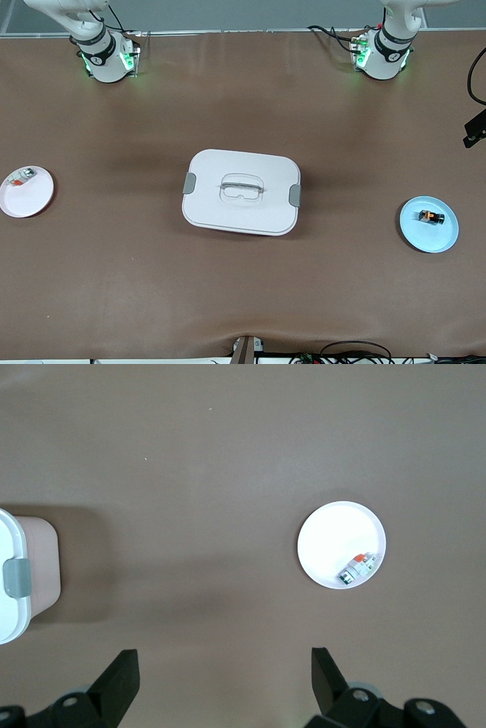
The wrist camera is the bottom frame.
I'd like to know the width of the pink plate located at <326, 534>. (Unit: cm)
It's about 18.7 centimetres across.
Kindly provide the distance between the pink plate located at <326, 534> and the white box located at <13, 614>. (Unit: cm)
I get 59.0 centimetres.
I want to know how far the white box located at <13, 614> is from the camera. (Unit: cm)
Its depth is about 48.3 centimetres.
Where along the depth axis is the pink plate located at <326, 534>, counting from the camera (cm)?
It's about 62.0 centimetres away.
